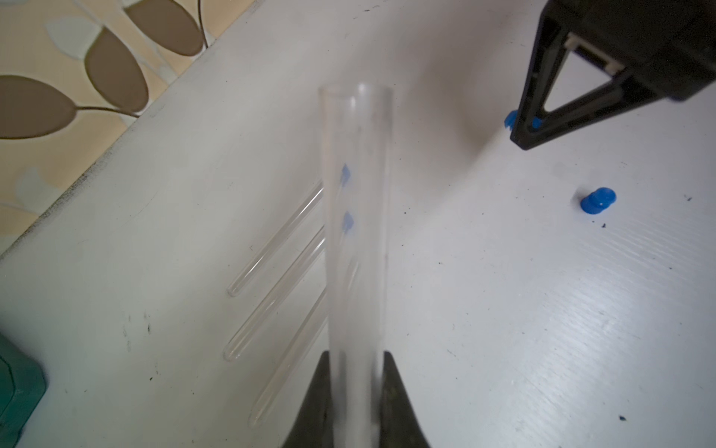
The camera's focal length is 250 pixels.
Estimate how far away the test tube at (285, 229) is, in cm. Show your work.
True size: about 13.8 cm
Opposite edges: (229, 294), (322, 188)
Size in the image = sqrt((322 - 229)^2 + (294 - 188)^2) = 141 px
Depth = focal length * true size / size in the image = 250 * 13.8 / 141 = 24.5 cm
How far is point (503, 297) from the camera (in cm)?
20.1
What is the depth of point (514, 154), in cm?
24.2
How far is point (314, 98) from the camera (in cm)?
32.1
